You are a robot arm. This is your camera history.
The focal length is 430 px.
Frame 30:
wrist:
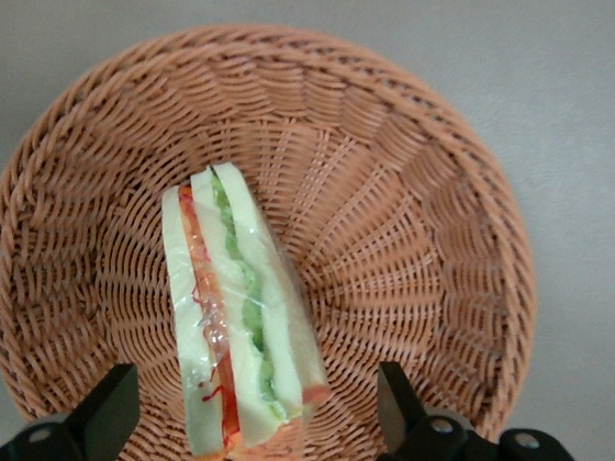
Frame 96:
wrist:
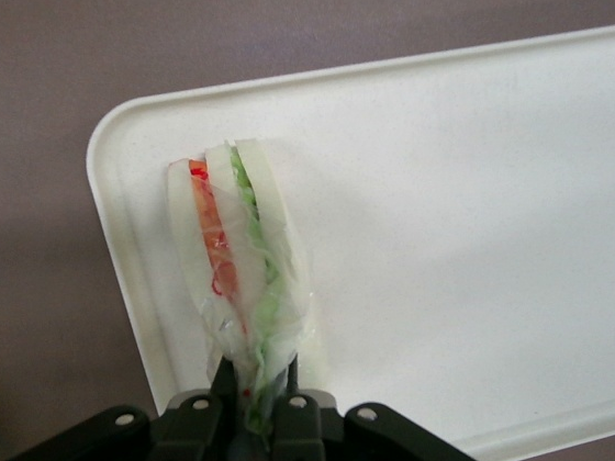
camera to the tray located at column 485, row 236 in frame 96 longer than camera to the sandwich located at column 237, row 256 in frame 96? Yes.
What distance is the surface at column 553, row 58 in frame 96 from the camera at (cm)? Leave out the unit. 23.7
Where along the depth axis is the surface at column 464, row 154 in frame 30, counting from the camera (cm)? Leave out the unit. 19.7
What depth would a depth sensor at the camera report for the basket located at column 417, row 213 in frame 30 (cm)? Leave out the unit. 24.8
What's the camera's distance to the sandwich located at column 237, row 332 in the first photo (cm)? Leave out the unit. 18.5
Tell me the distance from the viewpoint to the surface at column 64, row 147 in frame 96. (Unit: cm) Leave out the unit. 21.5
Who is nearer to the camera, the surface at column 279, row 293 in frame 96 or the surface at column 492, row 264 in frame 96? surface at column 279, row 293 in frame 96
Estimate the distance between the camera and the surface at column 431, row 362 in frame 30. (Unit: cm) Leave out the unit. 25.8
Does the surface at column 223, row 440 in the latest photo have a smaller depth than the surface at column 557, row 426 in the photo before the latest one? Yes.
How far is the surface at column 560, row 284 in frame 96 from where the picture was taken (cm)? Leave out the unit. 27.2
